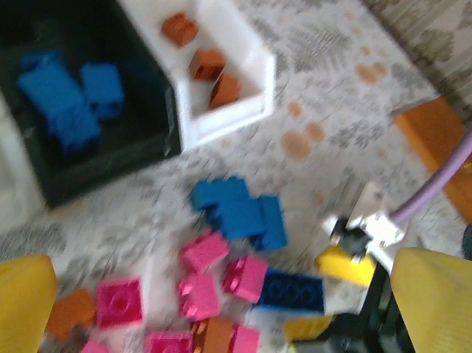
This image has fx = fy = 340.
How much distance separates the camera from the black tray?
[A] 29.3 inches
[B] 12.6 inches
[C] 19.2 inches
[D] 8.3 inches
B
Hey, how wide's the blue brick at pixel column 293, row 292?
[A] 1.2 inches
[B] 0.8 inches
[C] 1.7 inches
A
will need to grip the pink brick at pixel column 245, row 272, how wide is it
[A] 0.7 inches
[B] 1.4 inches
B
Identify whichever of the orange-brown brick at pixel column 72, row 309 and the blue brick at pixel column 293, row 292 lies farther from the camera.
[A] the blue brick
[B] the orange-brown brick
A
